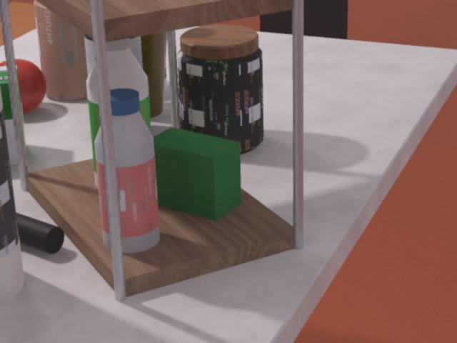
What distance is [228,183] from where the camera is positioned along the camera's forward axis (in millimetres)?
930

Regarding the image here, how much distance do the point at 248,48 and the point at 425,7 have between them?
349.2cm

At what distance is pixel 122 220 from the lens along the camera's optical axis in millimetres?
864

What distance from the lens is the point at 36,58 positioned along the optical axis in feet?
4.688

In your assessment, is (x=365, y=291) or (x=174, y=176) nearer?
(x=174, y=176)

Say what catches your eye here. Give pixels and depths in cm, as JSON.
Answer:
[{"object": "box", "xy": [197, 173], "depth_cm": 91.6}, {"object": "bottle", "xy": [130, 175], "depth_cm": 84.8}]

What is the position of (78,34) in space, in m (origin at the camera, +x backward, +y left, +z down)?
(-1.231, 0.177, -0.162)

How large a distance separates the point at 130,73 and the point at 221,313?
253 mm

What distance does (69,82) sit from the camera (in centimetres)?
125.2

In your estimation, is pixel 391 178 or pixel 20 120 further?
pixel 391 178

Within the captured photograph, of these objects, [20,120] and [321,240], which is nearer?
[321,240]

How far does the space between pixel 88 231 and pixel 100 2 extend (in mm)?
249

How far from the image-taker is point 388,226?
8.469ft

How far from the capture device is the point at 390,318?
219.9cm

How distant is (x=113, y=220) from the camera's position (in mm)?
807

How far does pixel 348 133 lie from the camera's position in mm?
1150

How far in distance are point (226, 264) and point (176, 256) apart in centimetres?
4.4

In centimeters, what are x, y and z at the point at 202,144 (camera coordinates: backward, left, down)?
(-92.9, 2.3, -2.4)
